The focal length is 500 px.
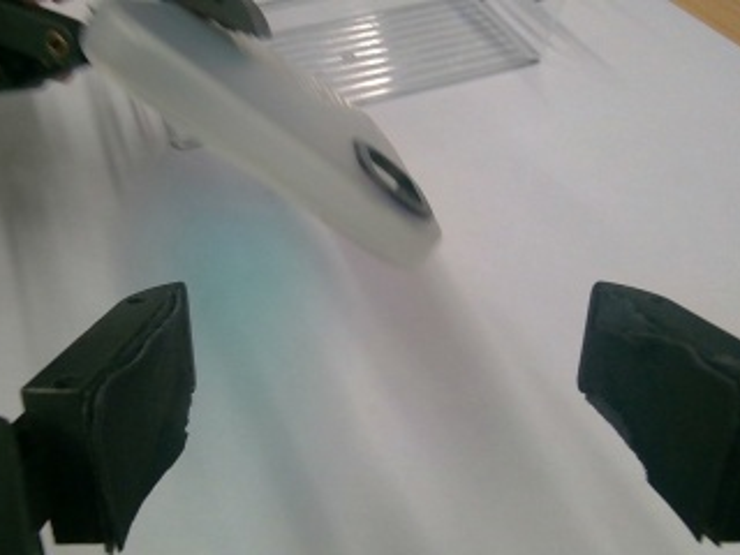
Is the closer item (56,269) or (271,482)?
(271,482)

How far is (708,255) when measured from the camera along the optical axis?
0.863 ft

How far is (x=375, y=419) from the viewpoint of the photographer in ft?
0.672

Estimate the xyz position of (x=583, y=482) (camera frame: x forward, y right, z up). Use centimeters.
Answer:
(19.7, 8.2, -7.9)

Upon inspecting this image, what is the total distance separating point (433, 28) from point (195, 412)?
0.990 ft

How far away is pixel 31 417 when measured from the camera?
5.8cm

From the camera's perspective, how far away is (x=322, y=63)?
1.076 feet

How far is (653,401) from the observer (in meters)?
0.078

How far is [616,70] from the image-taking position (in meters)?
0.346

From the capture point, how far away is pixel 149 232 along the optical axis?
24.8cm

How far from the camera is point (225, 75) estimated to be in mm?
119

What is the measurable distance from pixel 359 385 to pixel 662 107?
0.269m

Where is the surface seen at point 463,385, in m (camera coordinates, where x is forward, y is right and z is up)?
(0.216, 0.039, -0.046)

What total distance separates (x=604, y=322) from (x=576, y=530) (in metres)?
0.137

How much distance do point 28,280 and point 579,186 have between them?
0.288m

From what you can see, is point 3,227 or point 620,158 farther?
point 620,158

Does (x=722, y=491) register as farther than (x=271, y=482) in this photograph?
No

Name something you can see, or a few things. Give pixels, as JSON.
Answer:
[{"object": "case", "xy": [280, 128]}]
